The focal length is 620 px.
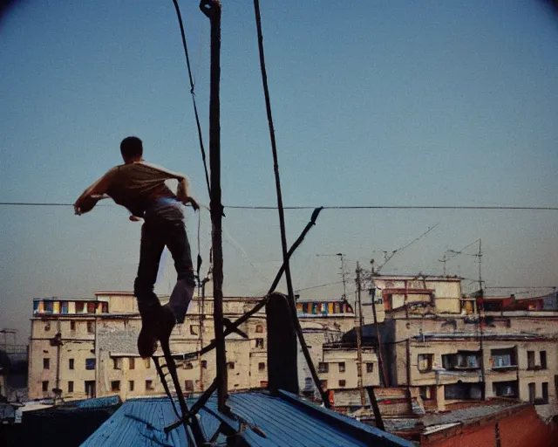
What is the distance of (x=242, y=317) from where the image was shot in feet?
14.1

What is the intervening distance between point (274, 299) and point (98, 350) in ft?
36.0

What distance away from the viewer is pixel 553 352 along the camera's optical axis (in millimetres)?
23234

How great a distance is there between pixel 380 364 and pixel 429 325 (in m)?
2.62

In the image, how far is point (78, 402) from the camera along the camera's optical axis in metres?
9.19

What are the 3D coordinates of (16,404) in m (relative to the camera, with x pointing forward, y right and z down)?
(14.04, -5.98, 4.11)

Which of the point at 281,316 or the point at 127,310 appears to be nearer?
the point at 281,316

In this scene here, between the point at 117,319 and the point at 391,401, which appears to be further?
the point at 391,401

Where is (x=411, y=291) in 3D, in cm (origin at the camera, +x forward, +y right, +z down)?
(2809, 605, 307)

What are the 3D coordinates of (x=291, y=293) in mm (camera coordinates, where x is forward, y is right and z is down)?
(4375, 90, 497)

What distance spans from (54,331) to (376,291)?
52.1ft

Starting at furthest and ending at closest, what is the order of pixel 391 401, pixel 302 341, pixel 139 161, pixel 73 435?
pixel 391 401 → pixel 73 435 → pixel 139 161 → pixel 302 341

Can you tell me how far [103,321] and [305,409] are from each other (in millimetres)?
10606

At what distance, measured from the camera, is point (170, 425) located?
4457 mm

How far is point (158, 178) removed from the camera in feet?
15.8

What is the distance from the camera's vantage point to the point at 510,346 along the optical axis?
24.2m

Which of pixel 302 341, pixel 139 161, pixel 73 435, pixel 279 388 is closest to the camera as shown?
pixel 302 341

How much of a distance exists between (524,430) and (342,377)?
10786 millimetres

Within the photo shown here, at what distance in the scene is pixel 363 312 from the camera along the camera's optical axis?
27188 mm

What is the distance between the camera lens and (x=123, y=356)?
1639cm

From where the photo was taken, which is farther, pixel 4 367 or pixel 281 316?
pixel 4 367

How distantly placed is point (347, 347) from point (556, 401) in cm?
793

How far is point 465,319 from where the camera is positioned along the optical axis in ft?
82.6
